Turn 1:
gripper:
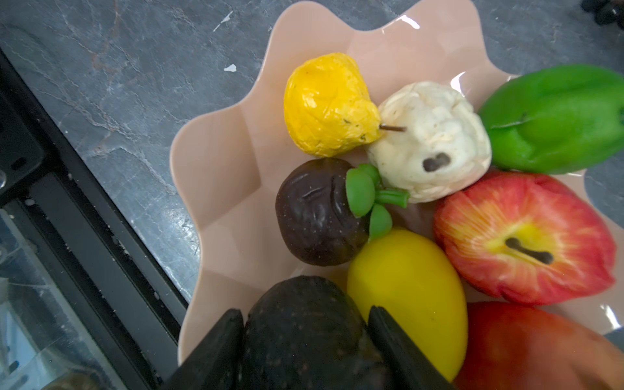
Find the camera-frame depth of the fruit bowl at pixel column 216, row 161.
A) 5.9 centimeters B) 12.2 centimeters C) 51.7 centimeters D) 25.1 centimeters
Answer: B
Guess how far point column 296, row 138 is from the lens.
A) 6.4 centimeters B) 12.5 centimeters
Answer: B
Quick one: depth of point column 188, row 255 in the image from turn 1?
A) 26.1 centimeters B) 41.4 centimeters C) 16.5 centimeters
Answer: C
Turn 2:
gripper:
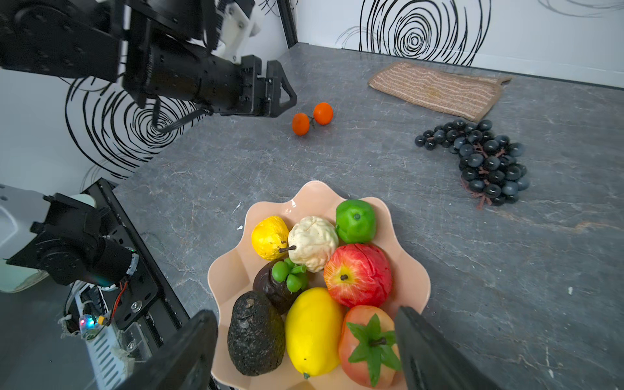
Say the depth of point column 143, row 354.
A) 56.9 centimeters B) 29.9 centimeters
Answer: B
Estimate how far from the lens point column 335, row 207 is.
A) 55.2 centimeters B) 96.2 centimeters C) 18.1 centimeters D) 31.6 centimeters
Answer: D
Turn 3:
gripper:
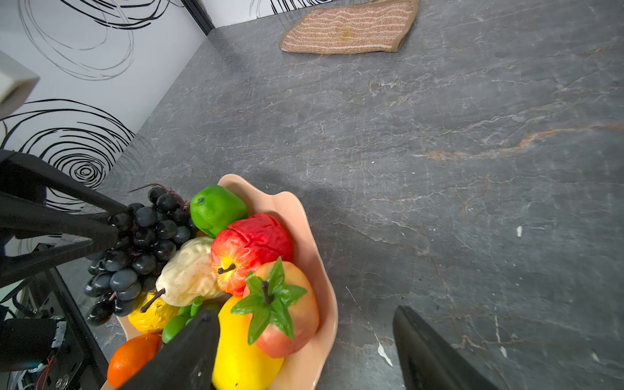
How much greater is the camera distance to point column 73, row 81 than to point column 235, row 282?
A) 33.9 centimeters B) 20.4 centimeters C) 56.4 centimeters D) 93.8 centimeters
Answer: A
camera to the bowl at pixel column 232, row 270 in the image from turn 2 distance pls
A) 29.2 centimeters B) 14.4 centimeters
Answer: A
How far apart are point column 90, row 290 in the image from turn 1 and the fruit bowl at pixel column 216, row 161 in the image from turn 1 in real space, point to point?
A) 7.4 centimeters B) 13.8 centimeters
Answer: B
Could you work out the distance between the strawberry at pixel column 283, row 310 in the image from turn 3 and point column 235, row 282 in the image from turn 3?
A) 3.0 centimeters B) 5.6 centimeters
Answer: B
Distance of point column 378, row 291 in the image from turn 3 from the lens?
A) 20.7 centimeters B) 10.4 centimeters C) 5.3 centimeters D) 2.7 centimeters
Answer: A
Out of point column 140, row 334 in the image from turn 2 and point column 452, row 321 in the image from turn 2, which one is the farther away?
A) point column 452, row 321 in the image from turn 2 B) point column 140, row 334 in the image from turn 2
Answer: B
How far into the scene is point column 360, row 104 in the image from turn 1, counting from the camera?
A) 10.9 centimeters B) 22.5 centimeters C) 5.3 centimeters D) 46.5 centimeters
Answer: A
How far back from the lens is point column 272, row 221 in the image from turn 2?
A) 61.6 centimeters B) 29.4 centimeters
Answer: B
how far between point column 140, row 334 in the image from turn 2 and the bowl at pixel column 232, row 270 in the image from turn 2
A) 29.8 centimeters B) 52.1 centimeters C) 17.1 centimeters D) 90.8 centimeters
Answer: C
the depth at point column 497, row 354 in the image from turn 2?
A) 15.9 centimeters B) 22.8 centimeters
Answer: B
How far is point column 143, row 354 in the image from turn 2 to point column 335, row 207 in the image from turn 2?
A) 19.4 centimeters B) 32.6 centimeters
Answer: B
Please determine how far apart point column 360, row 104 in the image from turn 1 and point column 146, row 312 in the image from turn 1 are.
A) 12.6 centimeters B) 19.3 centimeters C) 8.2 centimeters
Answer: B
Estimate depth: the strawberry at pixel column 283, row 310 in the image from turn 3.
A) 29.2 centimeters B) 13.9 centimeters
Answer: B
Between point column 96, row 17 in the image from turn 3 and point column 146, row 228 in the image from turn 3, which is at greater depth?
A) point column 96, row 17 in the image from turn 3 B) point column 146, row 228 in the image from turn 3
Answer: A
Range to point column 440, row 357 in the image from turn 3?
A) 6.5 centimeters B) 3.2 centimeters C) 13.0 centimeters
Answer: A
